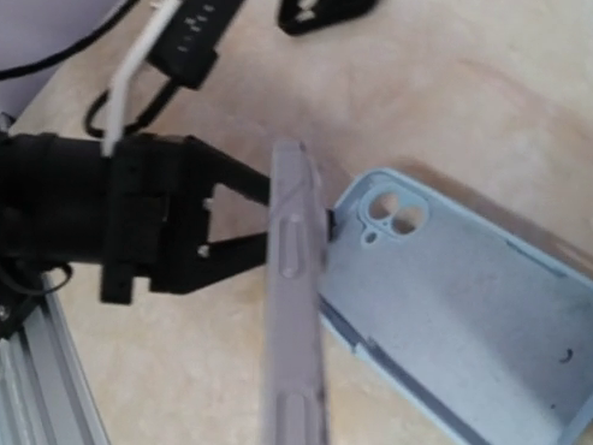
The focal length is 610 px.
The phone at [295, 337] is how far from the camera? [inches] Number only.

3.1

Which is farther out, pixel [283, 170] or the case at [485, 325]?

case at [485, 325]

Depth to pixel [511, 410], please. [inches] Number only.

8.3

Pixel [51, 438] vs pixel [134, 256]: is the first one nearer the camera?

No

the depth at pixel [13, 401]? [inches] Number only.

16.0

Depth to pixel [499, 239], please. [inches] Number only.

9.7

What's the depth to pixel [492, 314]? [inches] Number only.

9.2

Give an estimate of the distance between the phone at [295, 337] and the case at [485, 325]. [inches] Number only.

6.8

